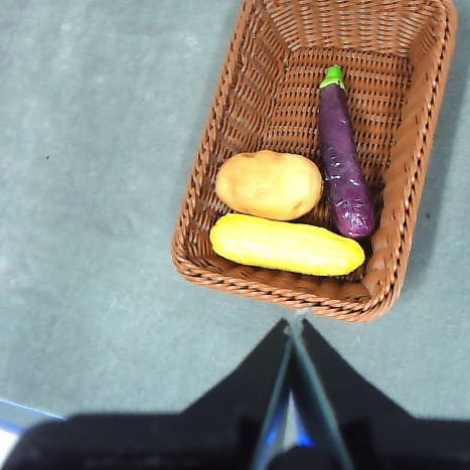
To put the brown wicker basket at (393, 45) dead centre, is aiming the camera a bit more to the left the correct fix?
no
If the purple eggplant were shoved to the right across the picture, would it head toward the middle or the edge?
the edge
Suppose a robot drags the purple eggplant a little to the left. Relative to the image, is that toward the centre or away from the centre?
toward the centre
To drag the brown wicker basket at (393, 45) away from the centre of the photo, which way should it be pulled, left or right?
right
